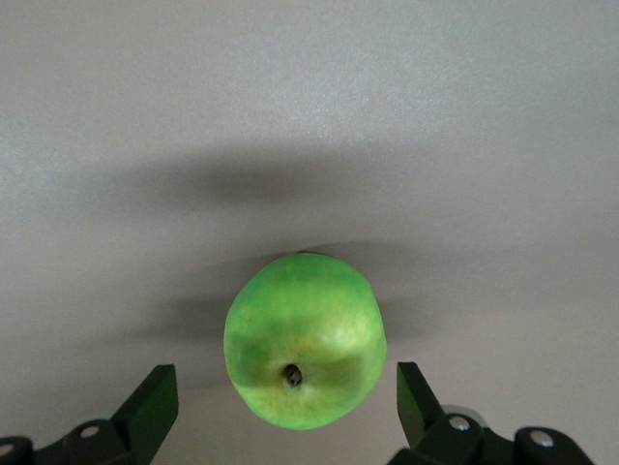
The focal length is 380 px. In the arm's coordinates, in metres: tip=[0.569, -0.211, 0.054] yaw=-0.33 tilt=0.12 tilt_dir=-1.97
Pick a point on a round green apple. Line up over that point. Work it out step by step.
Round green apple: pixel (306, 343)
Spot straight below the gripper: (287, 370)
Error right in the picture ≈ 0.008 m
Error up in the picture ≈ 0.016 m
Picture right, in the arm's axes = (cos(yaw), sin(yaw)) = (cos(-0.33), sin(-0.33)) = (0.946, -0.324)
Picture up, in the arm's axes = (-sin(yaw), cos(yaw)) = (0.324, 0.946)
Move = error right * picture right + error up * picture up = 0.008 * (0.946, -0.324) + 0.016 * (0.324, 0.946) = (0.013, 0.013) m
New position = tip + move = (0.569, -0.211) + (0.013, 0.013) = (0.582, -0.198) m
Length of the move = sqrt(0.013^2 + 0.013^2) = 0.018 m
Lined up before moving (within 0.02 m)? 0.018 < 0.02, so yes
